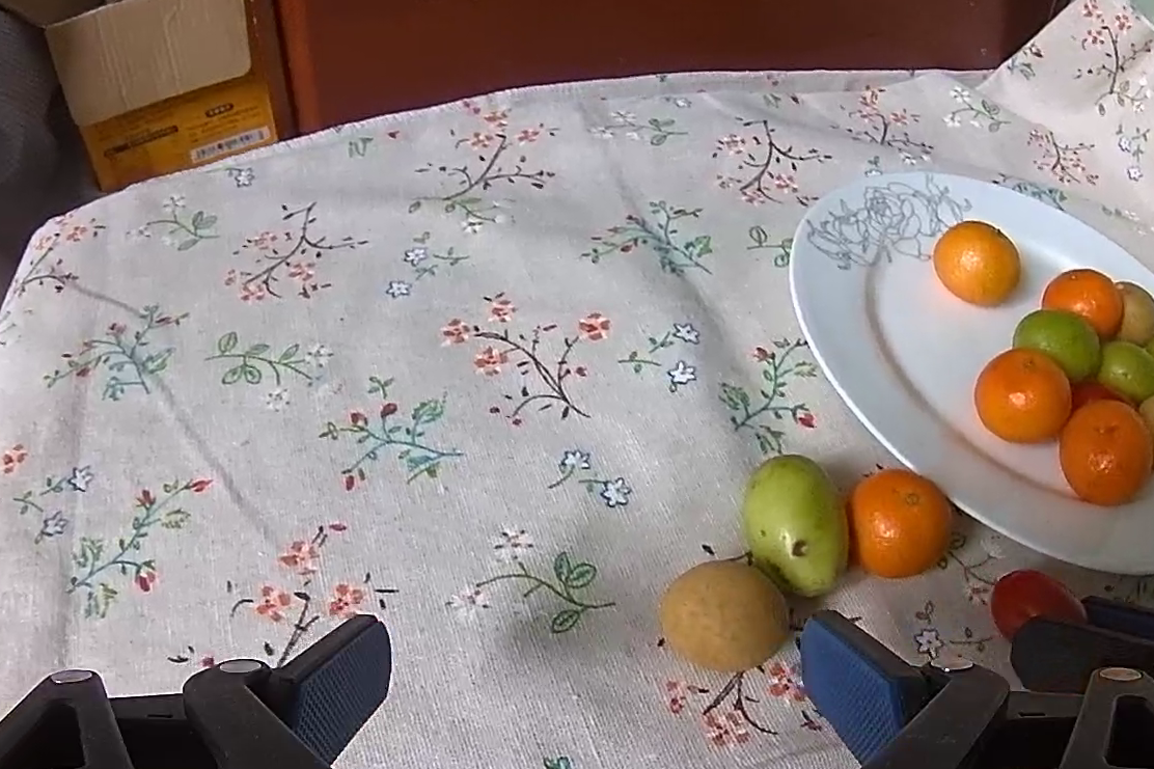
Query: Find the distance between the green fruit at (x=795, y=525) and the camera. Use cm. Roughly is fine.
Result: Close to 18 cm.
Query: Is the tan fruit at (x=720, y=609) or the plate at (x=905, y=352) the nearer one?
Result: The nearer one is the tan fruit.
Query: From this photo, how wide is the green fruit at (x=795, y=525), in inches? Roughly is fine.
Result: The green fruit at (x=795, y=525): about 1 in.
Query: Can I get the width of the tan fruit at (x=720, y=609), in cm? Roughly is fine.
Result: Close to 3 cm.
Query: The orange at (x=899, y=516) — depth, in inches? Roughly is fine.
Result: Around 7 in.
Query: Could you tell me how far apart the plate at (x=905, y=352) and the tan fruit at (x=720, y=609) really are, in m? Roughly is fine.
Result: Best guess: 0.13 m.
